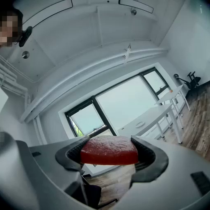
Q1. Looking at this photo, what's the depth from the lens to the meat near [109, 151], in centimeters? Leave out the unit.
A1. 6.5

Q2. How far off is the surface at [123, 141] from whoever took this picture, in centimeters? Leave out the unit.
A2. 8.6

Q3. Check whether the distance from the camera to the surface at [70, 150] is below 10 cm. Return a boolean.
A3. true

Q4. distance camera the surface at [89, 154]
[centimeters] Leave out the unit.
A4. 6.4

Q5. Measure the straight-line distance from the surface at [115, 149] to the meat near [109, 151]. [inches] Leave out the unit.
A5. 0.4

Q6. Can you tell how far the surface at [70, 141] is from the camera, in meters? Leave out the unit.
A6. 0.073

